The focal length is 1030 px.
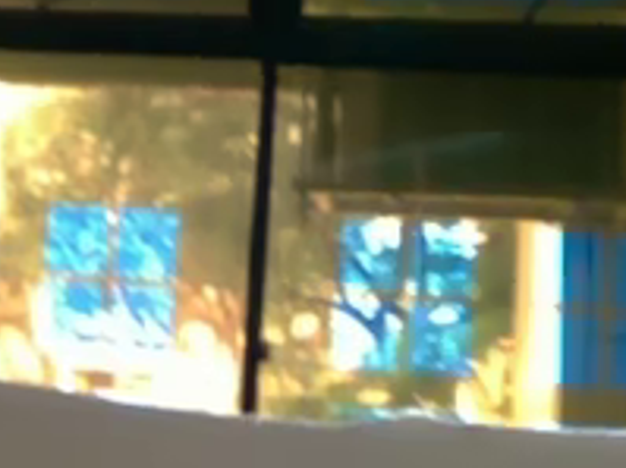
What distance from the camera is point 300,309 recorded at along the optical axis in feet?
7.39

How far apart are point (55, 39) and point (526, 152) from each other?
1.08 m

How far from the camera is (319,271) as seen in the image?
2.27m

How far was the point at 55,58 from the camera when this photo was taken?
7.399ft

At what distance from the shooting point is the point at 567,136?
7.611 ft

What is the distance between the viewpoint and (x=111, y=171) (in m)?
2.25

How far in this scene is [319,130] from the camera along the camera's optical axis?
7.540 ft

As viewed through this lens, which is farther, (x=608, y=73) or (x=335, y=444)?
(x=608, y=73)

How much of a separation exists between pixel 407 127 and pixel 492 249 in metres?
0.33

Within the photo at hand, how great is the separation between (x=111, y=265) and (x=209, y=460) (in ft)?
5.50

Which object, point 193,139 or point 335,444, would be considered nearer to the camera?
point 335,444

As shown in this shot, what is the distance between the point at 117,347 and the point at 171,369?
0.416 ft

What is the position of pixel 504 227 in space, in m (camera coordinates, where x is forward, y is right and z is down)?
(2.298, 0.411, -0.014)

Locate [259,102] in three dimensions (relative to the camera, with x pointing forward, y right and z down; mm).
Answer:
(2286, -125, -294)

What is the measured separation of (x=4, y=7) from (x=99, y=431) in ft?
6.08

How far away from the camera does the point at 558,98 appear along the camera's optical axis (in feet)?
7.62

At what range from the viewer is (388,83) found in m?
2.31

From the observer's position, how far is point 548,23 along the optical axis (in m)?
2.31

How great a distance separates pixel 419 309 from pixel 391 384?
17.5 centimetres

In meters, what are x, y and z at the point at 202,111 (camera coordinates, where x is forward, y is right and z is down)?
(2.276, -0.251, -0.274)
